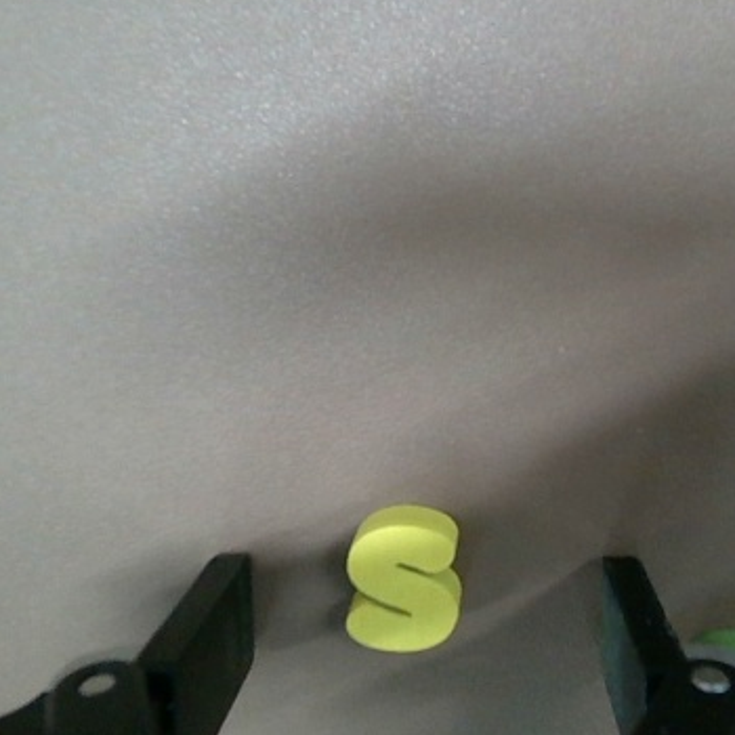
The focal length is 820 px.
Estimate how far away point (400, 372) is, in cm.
14.2
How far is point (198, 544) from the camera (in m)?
0.148
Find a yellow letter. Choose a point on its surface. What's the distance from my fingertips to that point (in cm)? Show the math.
Where the fingertips would meet: pixel (423, 589), depth ≈ 16.4 cm
Yellow letter: pixel (406, 607), depth ≈ 14.3 cm
Forward = object depth − fingertip depth = 14.3 − 16.4 = -2.1 cm
Right of the fingertips ≈ -0.2 cm
Down from the fingertips ≈ -0.5 cm
Total distance = √(forward² + right² + down²) = √((-2.1)² + (-0.2)² + (-0.5)²) = 2.2 cm
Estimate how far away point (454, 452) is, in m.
0.144
